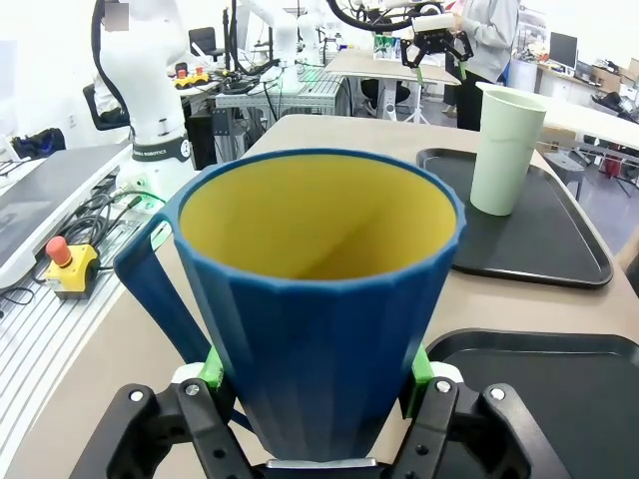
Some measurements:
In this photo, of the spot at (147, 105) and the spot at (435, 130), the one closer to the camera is the spot at (147, 105).
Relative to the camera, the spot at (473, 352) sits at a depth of 0.28 metres.
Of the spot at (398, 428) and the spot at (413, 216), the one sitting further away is the spot at (398, 428).
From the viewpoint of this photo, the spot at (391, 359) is 0.08 metres away.
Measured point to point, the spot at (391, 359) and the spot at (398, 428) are 0.18 metres apart.
